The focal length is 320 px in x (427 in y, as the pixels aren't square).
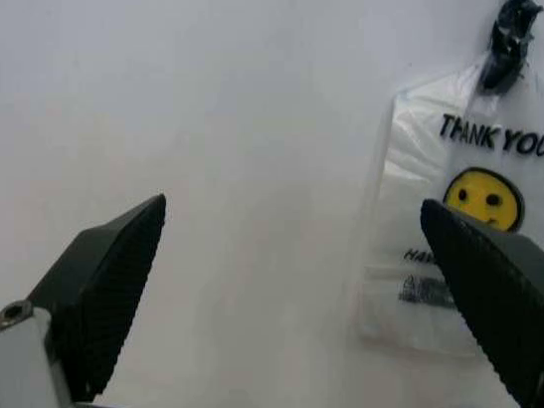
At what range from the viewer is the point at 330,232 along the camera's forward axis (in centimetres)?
51.1

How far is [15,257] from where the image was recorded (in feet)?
1.678

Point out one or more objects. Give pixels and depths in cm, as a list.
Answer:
- flat bag (426, 169): 46.6 cm

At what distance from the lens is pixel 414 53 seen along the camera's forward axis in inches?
18.35

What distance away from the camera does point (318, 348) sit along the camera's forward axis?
547 millimetres

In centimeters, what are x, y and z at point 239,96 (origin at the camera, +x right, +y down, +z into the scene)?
(-4.7, -11.8, 47.1)

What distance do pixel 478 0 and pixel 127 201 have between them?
1.825ft

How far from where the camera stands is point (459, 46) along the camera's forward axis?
466 millimetres

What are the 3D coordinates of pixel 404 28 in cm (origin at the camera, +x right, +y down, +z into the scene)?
(18.8, -18.6, 46.0)

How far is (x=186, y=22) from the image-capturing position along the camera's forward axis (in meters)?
0.452

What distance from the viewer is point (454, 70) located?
0.471m

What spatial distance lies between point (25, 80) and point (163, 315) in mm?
335

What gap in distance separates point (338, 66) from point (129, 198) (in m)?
0.347

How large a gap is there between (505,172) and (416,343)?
0.238 metres

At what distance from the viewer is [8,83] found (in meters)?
0.462
